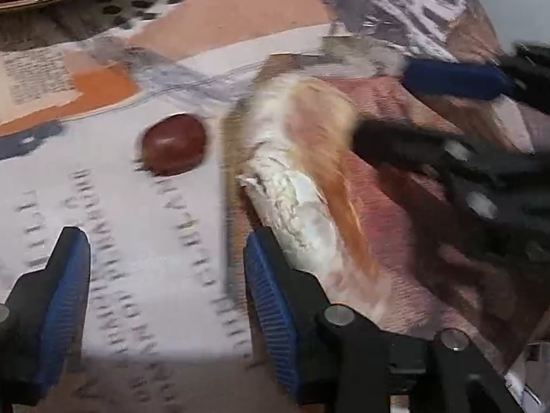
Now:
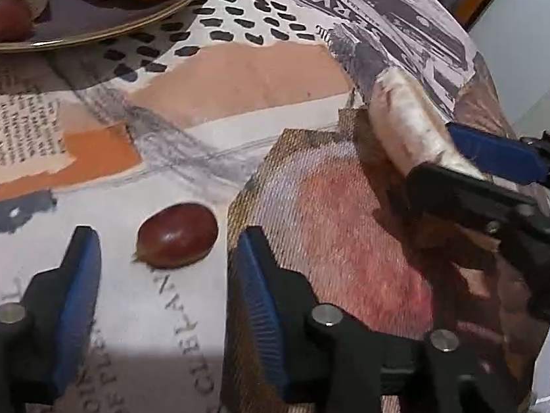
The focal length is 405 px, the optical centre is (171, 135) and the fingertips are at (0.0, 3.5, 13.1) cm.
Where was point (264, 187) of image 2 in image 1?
[253, 104]
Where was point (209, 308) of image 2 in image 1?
[209, 206]
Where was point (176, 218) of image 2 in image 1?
[173, 126]
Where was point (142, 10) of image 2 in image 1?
out of view
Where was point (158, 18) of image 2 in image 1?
out of view
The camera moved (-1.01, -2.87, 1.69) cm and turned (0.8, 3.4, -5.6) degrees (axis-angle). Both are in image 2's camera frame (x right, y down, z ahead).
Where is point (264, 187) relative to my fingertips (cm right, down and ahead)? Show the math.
In image 1: (253, 104)
Lens distortion: small
Corrected for the turn = (253, 104) rotated by (-0.8, -3.4, 5.6) degrees = (231, 117)
Disparity in y = 117 − 187 = -70 px
Pixels from centre = 117 − 135 = -18 px
Depth = (focal length × move down − pixels from centre × move ahead) / disparity = (405 × (-2.87) − (-18) × 1.69) / (-70) = (-1162.35 − (-30.42)) / (-70) = -1131.93 / (-70) = 16.2 cm
Right of the camera = (x − centre x) × depth / focal length = (264 − 171) × 16.2 / 405 = 3.7 cm
Down from the camera = (y − centre y) × depth / focal length = (187 − 135) × 16.2 / 405 = 2.1 cm
From the fingertips = (right, down, depth) − fingertips = (3.7, 2.1, 16.2) − (0.0, 3.5, 13.1) = (3.7, -1.4, 3.1) cm
Between the fingers? no
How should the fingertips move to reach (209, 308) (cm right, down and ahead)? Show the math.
In image 1: (209, 206)
Lens distortion: too large to triangulate
Estimated depth ≈ 12.2 cm
Right of the camera ≈ 1.2 cm
Down from the camera ≈ 5.6 cm
From the fingertips = (right, down, depth) − fingertips = (1.2, 5.6, 12.2) − (0.0, 3.5, 13.1) = (1.2, 2.1, -0.9) cm
Between the fingers? maybe
